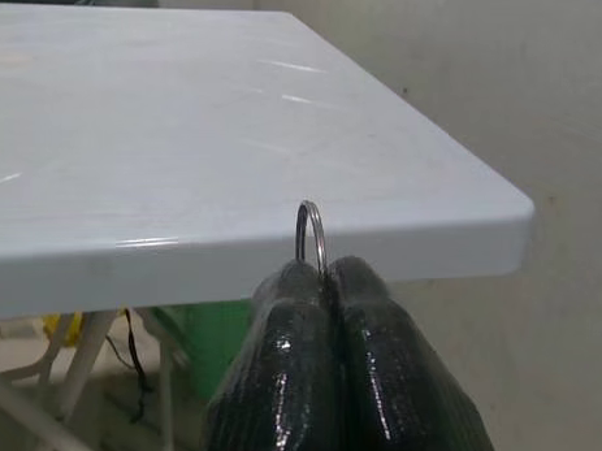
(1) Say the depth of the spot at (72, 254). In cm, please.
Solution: 26.2 cm.
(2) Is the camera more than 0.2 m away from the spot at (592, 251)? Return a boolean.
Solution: True
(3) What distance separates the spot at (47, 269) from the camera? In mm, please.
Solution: 262 mm.
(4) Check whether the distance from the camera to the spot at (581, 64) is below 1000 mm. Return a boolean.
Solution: True
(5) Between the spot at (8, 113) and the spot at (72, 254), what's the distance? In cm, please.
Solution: 22.9 cm.
